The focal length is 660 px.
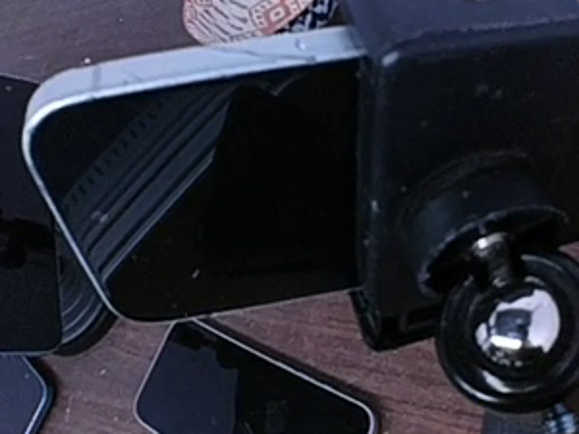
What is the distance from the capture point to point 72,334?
16.52 inches

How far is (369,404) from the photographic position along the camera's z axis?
319mm

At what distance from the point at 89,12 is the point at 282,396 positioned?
1.481ft

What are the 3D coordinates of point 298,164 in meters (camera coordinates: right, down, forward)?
(0.001, -0.009, 0.109)

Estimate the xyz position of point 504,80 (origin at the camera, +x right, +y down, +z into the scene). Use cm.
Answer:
(3.0, -2.0, 8.9)

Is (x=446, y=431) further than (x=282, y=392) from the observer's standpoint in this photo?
No

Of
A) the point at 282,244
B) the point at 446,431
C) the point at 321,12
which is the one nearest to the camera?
the point at 282,244

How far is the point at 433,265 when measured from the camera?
0.334 ft

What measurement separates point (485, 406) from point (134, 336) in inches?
13.68

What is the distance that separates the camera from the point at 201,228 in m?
0.119

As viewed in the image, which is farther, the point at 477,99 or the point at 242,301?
the point at 242,301

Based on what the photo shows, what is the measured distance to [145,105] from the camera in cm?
9.6

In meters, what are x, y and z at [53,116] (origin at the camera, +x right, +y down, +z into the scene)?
(-0.036, -0.015, 0.094)

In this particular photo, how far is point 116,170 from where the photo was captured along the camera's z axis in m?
0.105

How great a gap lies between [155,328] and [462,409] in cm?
20.1

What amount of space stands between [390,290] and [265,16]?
0.371 metres

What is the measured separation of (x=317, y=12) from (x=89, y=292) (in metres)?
0.231

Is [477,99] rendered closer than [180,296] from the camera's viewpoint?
Yes

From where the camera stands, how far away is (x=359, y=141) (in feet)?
0.345

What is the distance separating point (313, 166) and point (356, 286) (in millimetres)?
40

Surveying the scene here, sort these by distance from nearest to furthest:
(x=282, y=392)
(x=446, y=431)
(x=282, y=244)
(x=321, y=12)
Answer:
(x=282, y=244)
(x=446, y=431)
(x=282, y=392)
(x=321, y=12)

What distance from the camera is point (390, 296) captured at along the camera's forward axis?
0.129m

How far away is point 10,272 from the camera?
1.001 ft
